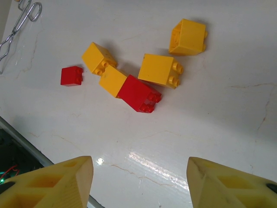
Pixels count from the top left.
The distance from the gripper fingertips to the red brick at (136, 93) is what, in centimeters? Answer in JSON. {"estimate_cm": 12.2}
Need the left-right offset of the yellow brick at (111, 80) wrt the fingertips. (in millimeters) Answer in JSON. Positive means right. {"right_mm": -38}
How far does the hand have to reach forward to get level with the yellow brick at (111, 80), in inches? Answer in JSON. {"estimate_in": 5.9}
